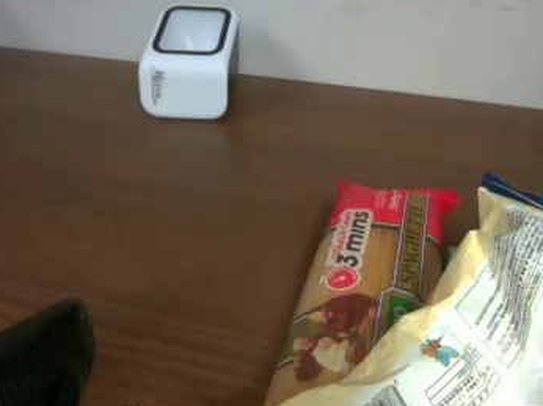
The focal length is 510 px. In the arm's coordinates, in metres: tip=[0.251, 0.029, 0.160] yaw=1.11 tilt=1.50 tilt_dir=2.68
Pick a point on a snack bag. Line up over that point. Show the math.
Snack bag: at (477, 361)
Spot straight below the gripper: below the image
Error right in the image ~ 0.065 m
Error up in the image ~ 0.080 m
Image right, in the arm's axes = (cos(yaw), sin(yaw)) = (cos(1.11), sin(1.11)) = (0.445, 0.896)
Image up, in the arm's axes = (-sin(yaw), cos(yaw)) = (-0.896, 0.445)
Move = error right * image right + error up * image up = 0.065 * (0.445, 0.896) + 0.080 * (-0.896, 0.445) = (-0.043, 0.094) m
Target = tip + move = (0.251, 0.029) + (-0.043, 0.094) = (0.208, 0.123) m
Length of the move = sqrt((-0.043)**2 + 0.094**2) = 0.103 m
Lined up to begin with (within 0.02 m)? 0.103 >= 0.02, so no
